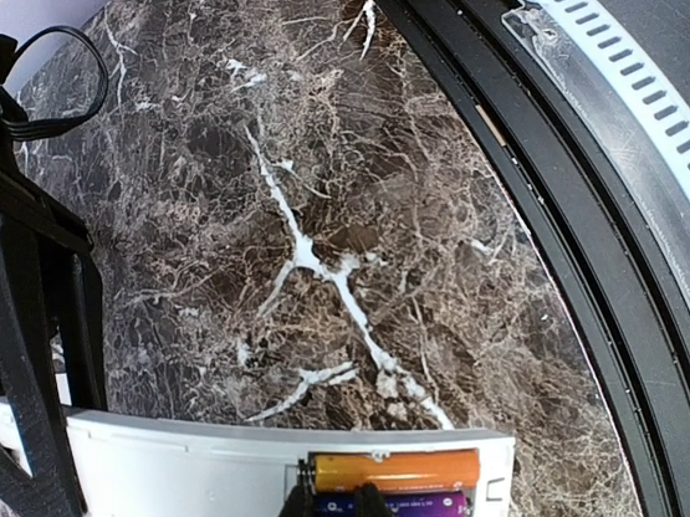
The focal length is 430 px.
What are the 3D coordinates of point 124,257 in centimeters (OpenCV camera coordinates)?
(-16.0, -0.1, 28.2)

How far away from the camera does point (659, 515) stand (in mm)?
145

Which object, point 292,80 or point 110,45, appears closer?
point 292,80

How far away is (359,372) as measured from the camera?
21.2cm

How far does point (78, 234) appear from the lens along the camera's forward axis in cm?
14.3

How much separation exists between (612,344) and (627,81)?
0.146 metres

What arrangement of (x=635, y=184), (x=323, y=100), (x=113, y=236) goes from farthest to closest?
(x=113, y=236) > (x=323, y=100) > (x=635, y=184)

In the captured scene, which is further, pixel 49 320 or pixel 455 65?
pixel 455 65

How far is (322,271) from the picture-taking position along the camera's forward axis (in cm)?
23.0

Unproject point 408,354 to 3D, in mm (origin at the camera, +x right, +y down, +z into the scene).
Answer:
(32, 47, 206)

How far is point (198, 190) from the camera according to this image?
0.887ft

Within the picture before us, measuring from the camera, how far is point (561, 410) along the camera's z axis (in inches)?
6.94

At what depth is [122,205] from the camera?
0.294 meters

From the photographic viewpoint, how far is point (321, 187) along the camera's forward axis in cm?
24.1

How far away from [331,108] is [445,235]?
4.18 inches

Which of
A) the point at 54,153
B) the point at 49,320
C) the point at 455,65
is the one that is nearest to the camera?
the point at 49,320

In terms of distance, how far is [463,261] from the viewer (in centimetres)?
20.7

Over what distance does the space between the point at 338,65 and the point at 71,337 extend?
22.2cm

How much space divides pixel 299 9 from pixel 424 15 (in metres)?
0.097

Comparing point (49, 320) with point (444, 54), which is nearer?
point (49, 320)

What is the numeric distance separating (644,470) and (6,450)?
0.836 ft

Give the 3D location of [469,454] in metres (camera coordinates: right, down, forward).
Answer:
(0.032, 0.050, 0.098)

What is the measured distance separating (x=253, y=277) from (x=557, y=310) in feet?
0.544
